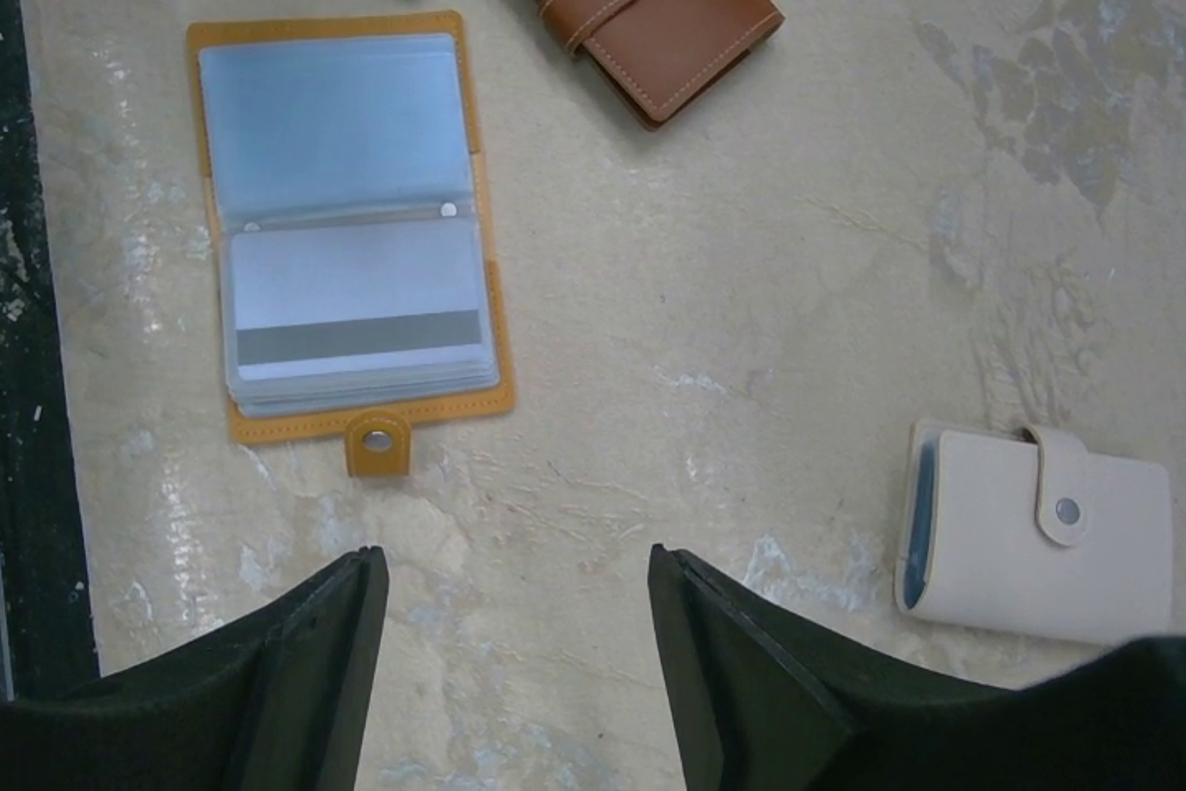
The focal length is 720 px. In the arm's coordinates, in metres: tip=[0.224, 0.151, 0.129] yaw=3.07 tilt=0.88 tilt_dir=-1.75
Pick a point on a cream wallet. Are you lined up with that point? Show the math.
Cream wallet: pixel (1036, 518)
Spot straight below the gripper: (476, 545)
Gap right in the image: about 0.211 m
Gap up in the image: about 0.007 m
Image right, in the arm's axes = (cos(yaw), sin(yaw)) = (cos(3.07), sin(3.07)) = (-0.997, 0.072)
Image up, in the arm's axes = (-sin(yaw), cos(yaw)) = (-0.072, -0.997)
Move = gap right * image right + gap up * image up = 0.211 * (-0.997, 0.072) + 0.007 * (-0.072, -0.997) = (-0.211, 0.008) m
Goal = tip + move = (0.224, 0.151) + (-0.211, 0.008) = (0.013, 0.159) m
Distance to move = sqrt((-0.211)^2 + 0.008^2) = 0.211 m
Lined up (within 0.02 m)? 0.211 >= 0.02, so no
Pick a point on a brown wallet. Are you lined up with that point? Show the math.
Brown wallet: pixel (663, 45)
Spot straight below the gripper: (476, 545)
Gap right in the image: about 0.069 m
Gap up in the image: about 0.188 m
Image right, in the arm's axes = (cos(yaw), sin(yaw)) = (cos(3.07), sin(3.07)) = (-0.997, 0.072)
Image up, in the arm's axes = (-sin(yaw), cos(yaw)) = (-0.072, -0.997)
Move = gap right * image right + gap up * image up = 0.069 * (-0.997, 0.072) + 0.188 * (-0.072, -0.997) = (-0.082, -0.182) m
Goal = tip + move = (0.224, 0.151) + (-0.082, -0.182) = (0.142, -0.031) m
Distance to move = sqrt((-0.082)^2 + (-0.182)^2) = 0.200 m
Lined up (within 0.02 m)? 0.200 >= 0.02, so no
